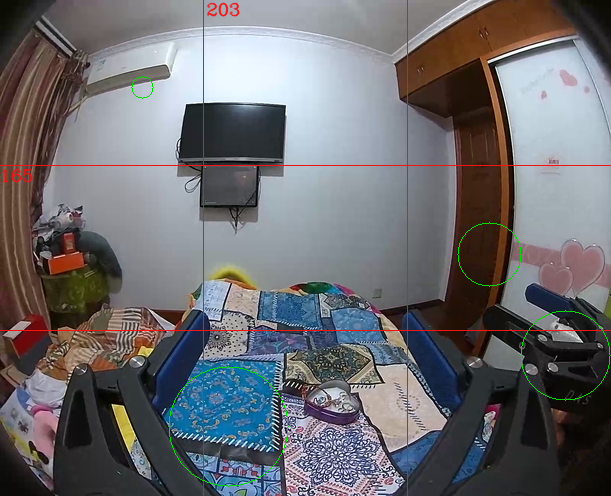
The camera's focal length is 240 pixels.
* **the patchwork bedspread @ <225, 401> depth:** 1.2 ft
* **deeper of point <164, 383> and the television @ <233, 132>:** the television @ <233, 132>
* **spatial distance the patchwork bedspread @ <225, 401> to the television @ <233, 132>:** 5.1 ft
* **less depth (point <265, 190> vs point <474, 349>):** point <474, 349>
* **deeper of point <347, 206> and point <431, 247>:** point <431, 247>
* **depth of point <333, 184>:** 5.7 ft
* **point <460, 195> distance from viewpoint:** 6.3 ft
